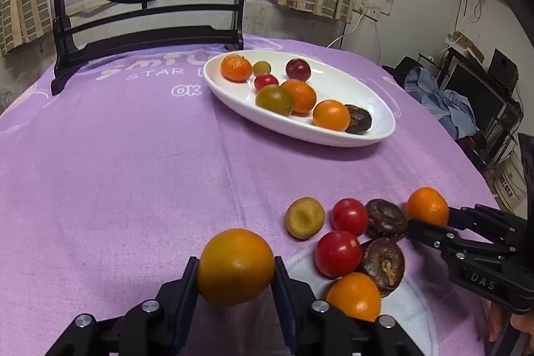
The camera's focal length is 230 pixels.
<question>width of the small orange fruit at (x=236, y=266), in meters? Answer in JSON.</question>
<answer>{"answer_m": 0.036}</answer>
<question>what depth is the dark wooden chair at (x=148, y=39) at
(Unit: meters) Answer in JSON.</question>
<answer>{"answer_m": 0.315}</answer>
<question>How far is the small orange fruit at (x=236, y=266) from me, looking through this camera, in meters? Answer in JSON.</question>
<answer>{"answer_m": 0.096}</answer>
